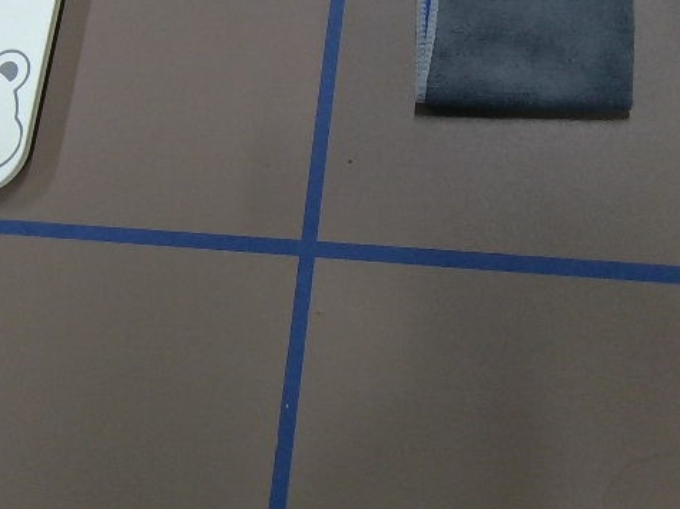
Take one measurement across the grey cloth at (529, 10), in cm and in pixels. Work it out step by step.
Real size ~ 12.7 cm
Edges: (418, 10), (632, 10)
Size in the image = 632 - 418 = 214 px
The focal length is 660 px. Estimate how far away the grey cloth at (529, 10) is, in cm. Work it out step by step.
Distance from the camera = focal length * real size / size in the image = 660 * 12.7 / 214 = 39.2 cm
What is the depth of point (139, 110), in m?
0.456
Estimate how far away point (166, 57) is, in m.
0.462
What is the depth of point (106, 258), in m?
0.433
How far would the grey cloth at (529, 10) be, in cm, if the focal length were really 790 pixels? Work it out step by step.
Distance from the camera = focal length * real size / size in the image = 790 * 12.7 / 214 = 46.9 cm
